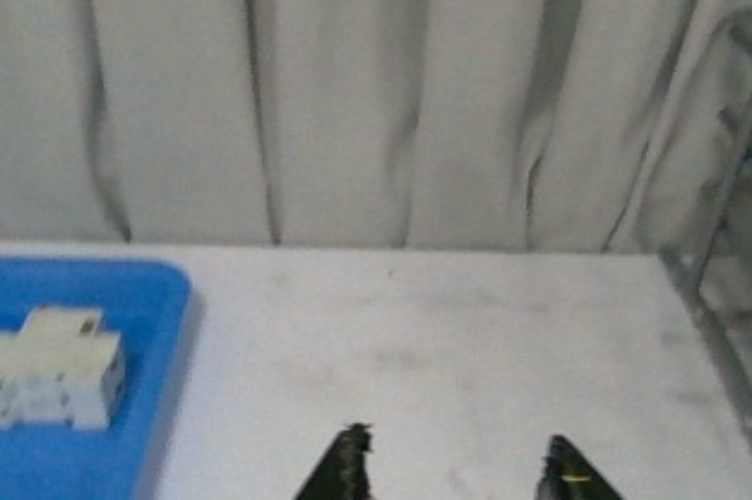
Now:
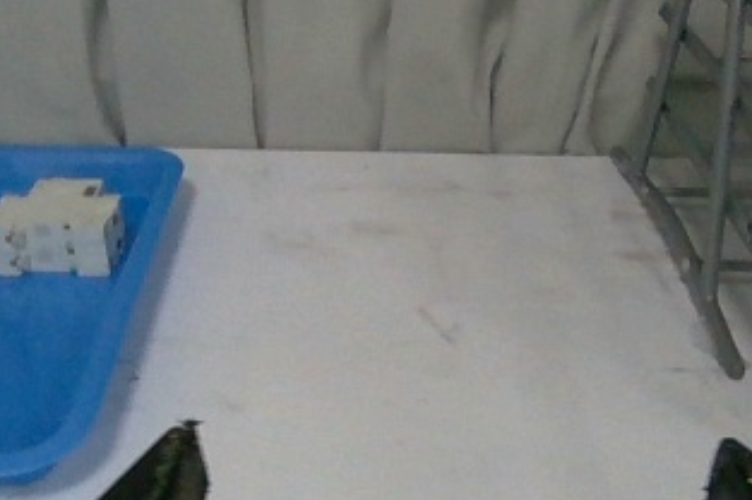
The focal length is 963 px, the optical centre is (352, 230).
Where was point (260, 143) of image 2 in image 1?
[276, 239]
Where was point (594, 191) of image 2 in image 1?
[642, 304]
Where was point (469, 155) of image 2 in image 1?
[504, 253]
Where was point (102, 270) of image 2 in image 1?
[100, 422]
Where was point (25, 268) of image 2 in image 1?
[16, 419]
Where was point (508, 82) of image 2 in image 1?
[548, 183]
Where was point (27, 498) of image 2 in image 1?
out of view
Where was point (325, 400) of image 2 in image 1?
out of view
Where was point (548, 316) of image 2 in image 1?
hidden
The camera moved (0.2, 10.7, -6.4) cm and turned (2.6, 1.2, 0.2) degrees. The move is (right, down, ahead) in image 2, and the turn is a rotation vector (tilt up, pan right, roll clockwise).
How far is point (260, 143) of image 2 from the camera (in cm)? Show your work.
In image 1: (276, 239)
Lens distortion: small
Corrected for the turn = (276, 239) rotated by (-2.6, -1.2, -0.2) degrees = (256, 283)
Parallax in y = 283 − 143 = 140 px
Pixels from centre = 283 − 230 = 53 px
Depth = (focal length × move down − pixels from centre × move ahead) ÷ parallax = (963 × 10.7 − 53 × (-6.4)) ÷ 140 = (10304.1 − (-339.2)) ÷ 140 = 10643.3 ÷ 140 = 76.0 cm
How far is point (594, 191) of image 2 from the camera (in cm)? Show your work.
In image 1: (642, 304)
Lens distortion: small
Corrected for the turn = (642, 304) rotated by (-2.6, -1.2, -0.2) degrees = (622, 347)
Parallax in y = 347 − 191 = 156 px
Pixels from centre = 347 − 230 = 117 px
Depth = (focal length × move down − pixels from centre × move ahead) ÷ parallax = (963 × 10.7 − 117 × (-6.4)) ÷ 156 = (10304.1 − (-748.8)) ÷ 156 = 11052.9 ÷ 156 = 70.9 cm
